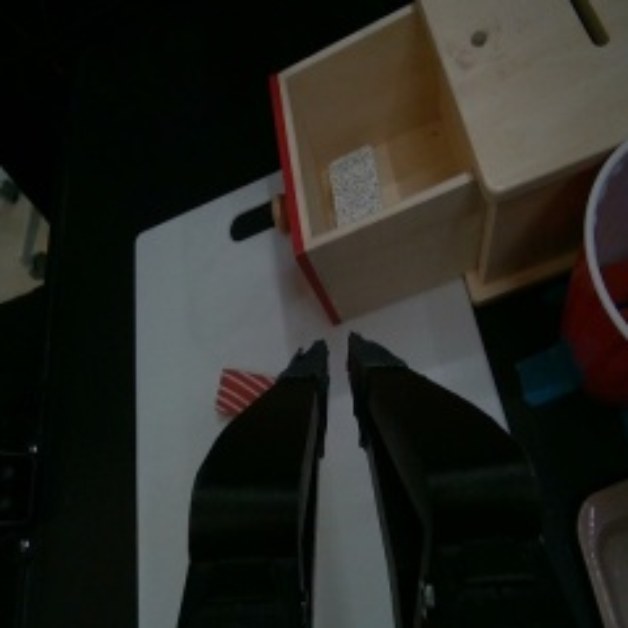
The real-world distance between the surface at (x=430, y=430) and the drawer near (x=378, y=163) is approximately 290 mm.
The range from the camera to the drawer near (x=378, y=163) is 350 mm.
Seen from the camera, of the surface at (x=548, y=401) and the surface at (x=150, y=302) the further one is the surface at (x=150, y=302).
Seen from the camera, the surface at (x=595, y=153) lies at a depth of 194 mm.
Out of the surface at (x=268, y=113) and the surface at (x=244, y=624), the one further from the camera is the surface at (x=268, y=113).
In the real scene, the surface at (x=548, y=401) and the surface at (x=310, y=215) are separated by 175 mm, point to point.
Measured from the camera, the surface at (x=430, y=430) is 86 mm away.
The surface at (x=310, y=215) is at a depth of 257 mm.
